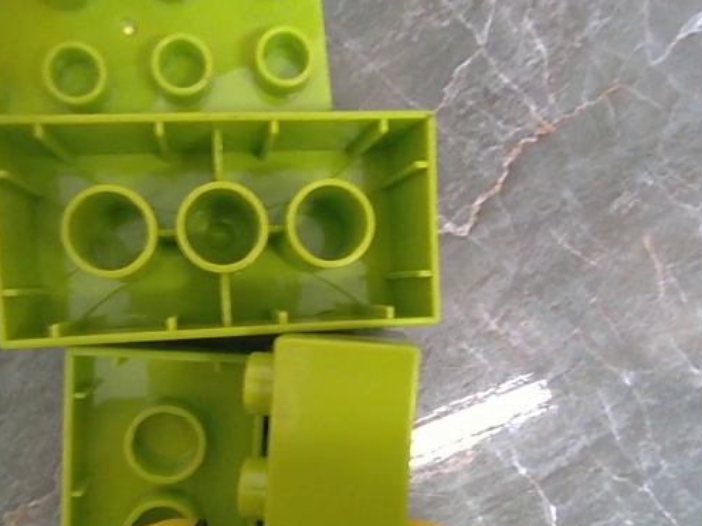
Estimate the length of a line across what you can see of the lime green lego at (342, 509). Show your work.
Physical size: about 2.3 cm
Edge pixels: (239, 503), (406, 513)
Size in pixels = sqrt((406 - 239)^2 + (513 - 503)^2) = 167 px
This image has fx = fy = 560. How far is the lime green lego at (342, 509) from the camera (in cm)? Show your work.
Depth = focal length * physical size / size in pixels = 560 * 2.3 / 167 = 7.7 cm
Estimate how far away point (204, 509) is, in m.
0.096
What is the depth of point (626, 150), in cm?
10.9
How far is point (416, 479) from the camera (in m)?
0.110
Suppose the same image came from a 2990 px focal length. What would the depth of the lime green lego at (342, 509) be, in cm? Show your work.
Depth = focal length * physical size / size in pixels = 2990 * 2.3 / 167 = 41.2 cm
